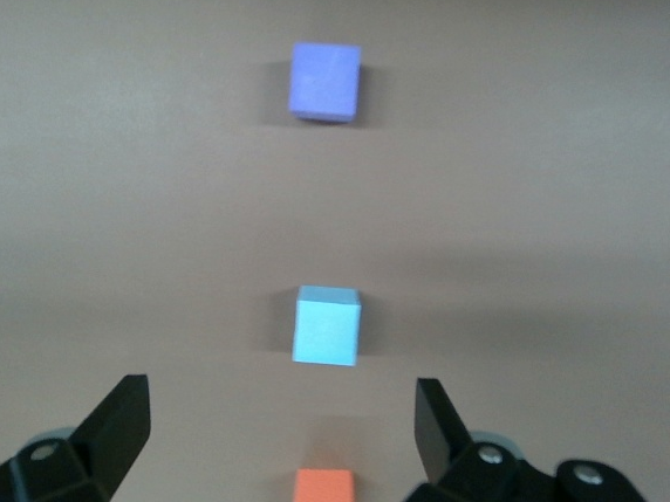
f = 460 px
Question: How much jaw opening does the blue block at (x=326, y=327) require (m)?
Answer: About 0.060 m, judging by the image.

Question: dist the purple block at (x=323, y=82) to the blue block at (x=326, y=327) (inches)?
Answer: I get 8.9 in.

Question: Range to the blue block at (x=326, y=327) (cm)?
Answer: I'd estimate 43.1 cm.

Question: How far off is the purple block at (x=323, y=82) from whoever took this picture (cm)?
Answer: The camera is 41.0 cm from the purple block at (x=323, y=82).

